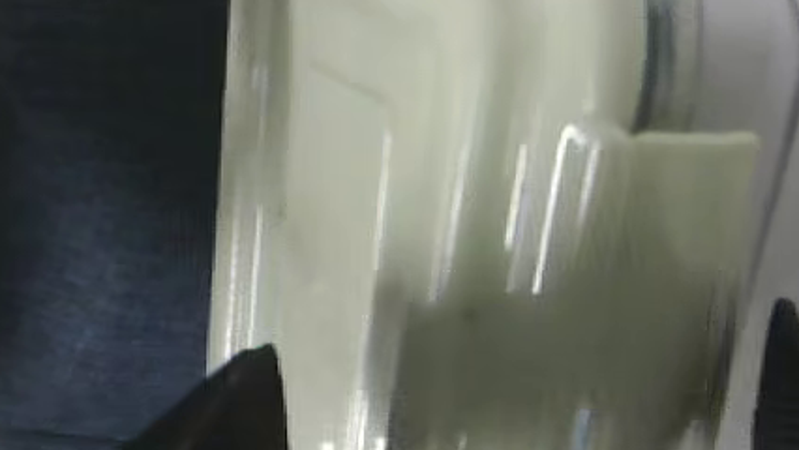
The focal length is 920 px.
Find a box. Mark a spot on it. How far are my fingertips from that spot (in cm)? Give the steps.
Where the fingertips would meet: pixel (522, 399), depth ≈ 12.1 cm
Box: pixel (471, 222), depth ≈ 10.9 cm
Forward = object depth − fingertip depth = 10.9 − 12.1 = -1.2 cm
Right of the fingertips ≈ -0.6 cm
Down from the fingertips ≈ -2.4 cm
Total distance = √(forward² + right² + down²) = √((-1.2)² + (-0.6)² + (-2.4)²) = 2.7 cm
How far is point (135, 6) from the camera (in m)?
0.184
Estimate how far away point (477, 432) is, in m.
0.113
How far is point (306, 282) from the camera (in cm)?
15.0
